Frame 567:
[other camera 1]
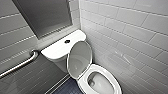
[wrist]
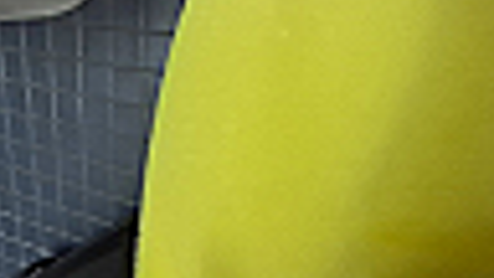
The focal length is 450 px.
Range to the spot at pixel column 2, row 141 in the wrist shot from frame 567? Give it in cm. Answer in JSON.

{"result_cm": 71.7}

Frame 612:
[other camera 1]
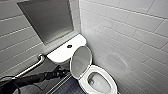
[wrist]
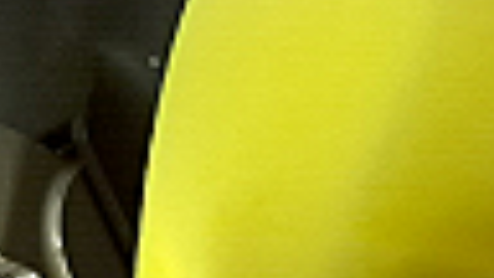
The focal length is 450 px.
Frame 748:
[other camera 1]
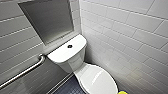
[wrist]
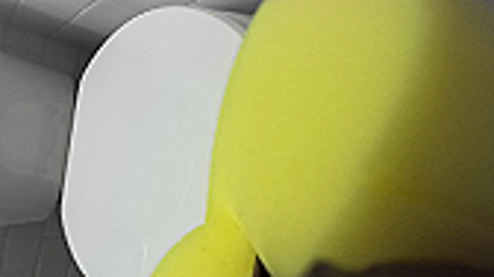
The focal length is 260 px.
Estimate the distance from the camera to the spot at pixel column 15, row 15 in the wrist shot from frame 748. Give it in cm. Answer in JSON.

{"result_cm": 57.0}

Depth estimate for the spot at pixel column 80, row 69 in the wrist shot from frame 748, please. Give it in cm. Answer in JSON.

{"result_cm": 73.4}

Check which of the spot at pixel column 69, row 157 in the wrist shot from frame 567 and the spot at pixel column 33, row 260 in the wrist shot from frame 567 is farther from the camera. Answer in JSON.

{"result": "spot at pixel column 33, row 260 in the wrist shot from frame 567"}

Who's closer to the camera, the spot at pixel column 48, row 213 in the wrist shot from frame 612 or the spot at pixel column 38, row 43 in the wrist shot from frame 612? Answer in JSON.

{"result": "spot at pixel column 48, row 213 in the wrist shot from frame 612"}

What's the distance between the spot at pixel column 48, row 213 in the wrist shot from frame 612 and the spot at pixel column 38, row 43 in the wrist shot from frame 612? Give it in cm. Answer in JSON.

{"result_cm": 16.6}

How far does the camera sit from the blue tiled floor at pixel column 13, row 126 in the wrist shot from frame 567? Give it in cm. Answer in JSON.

{"result_cm": 69.8}

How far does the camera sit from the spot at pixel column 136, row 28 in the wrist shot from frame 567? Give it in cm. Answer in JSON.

{"result_cm": 56.4}

